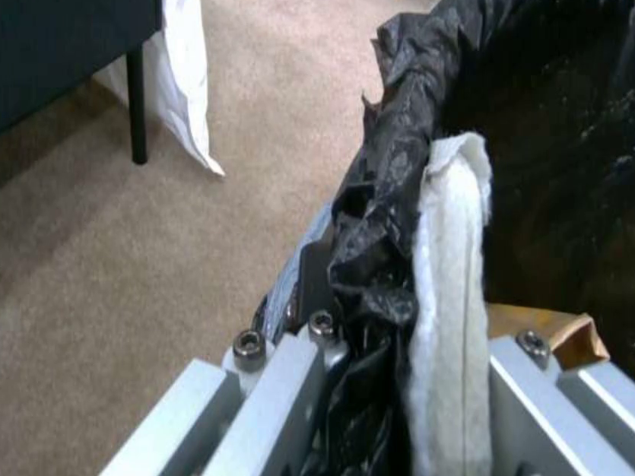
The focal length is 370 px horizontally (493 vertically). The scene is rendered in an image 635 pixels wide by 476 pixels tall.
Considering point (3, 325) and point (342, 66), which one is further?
point (342, 66)

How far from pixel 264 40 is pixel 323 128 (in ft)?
0.998

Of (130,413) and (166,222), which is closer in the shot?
(130,413)

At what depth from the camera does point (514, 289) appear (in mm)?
235

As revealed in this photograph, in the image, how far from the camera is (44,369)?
1.543ft

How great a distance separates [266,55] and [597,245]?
0.934m

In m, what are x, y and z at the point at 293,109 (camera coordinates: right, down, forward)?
(-0.056, -0.237, 0.920)

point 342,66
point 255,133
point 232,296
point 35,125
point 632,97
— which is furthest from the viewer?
point 342,66

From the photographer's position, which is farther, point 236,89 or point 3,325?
point 236,89

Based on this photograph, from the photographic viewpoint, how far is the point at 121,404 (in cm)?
47.4

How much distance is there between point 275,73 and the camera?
3.213ft

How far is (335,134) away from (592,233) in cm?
74.6

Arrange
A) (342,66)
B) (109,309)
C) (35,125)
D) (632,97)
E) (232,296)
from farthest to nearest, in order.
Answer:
(342,66) → (35,125) → (232,296) → (109,309) → (632,97)

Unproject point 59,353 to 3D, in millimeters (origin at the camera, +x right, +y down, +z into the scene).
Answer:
(-328, 111, 484)

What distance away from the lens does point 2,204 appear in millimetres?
568

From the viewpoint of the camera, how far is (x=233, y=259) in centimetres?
63.7

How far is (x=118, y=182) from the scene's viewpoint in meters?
0.652

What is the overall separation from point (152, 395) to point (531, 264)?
458 millimetres

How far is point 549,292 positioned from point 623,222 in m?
0.051

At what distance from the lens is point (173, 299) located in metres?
0.567

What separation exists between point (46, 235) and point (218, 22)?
0.657 metres

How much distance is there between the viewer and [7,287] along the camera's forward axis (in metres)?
0.509

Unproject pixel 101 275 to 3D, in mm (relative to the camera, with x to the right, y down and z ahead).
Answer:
(-316, 41, 555)
